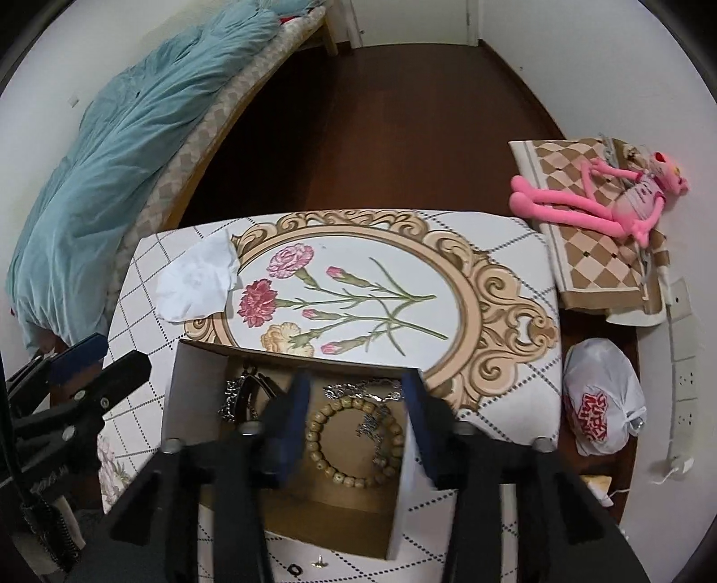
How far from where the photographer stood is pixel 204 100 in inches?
17.09

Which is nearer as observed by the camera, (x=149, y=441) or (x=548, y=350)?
(x=548, y=350)

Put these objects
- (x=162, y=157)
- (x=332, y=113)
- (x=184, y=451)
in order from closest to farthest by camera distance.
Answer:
(x=184, y=451)
(x=162, y=157)
(x=332, y=113)

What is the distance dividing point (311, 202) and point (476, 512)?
0.917 meters

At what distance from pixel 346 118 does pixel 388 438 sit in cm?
122.0

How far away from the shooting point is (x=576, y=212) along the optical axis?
1.393 ft

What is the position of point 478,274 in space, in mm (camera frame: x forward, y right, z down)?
(220, 105, -26)

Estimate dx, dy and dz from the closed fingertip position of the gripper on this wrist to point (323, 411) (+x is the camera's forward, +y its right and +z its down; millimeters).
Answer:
(71, -26, 45)

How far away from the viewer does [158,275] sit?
30.0 cm

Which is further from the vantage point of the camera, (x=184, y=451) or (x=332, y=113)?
(x=332, y=113)

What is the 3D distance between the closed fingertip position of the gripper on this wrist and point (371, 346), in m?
0.090

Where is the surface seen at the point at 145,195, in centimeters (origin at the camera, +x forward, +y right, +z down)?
(36.7, -38.5, -20.1)

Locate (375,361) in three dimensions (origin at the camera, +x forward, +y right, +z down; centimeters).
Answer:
(21.4, 1.5, 4.4)

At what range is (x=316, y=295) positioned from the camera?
242 millimetres

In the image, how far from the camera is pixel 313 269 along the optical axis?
0.252 meters

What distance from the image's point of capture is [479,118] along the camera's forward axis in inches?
34.62

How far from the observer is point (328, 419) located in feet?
0.663

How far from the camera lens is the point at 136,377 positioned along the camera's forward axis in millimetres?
108

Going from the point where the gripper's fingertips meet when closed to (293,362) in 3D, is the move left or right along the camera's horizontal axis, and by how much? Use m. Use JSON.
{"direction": "left", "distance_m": 0.043}

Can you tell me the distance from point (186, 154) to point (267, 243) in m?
0.390

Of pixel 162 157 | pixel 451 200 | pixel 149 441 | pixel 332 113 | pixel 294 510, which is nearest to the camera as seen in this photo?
pixel 294 510

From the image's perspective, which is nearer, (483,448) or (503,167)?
(483,448)

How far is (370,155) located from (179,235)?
0.782m

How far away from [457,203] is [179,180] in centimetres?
74.3

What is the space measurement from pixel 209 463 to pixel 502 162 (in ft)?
3.520

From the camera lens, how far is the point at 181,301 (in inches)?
10.44

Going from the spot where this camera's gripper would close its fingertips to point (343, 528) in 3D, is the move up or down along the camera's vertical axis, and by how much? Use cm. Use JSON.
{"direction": "down", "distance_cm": 11.4}
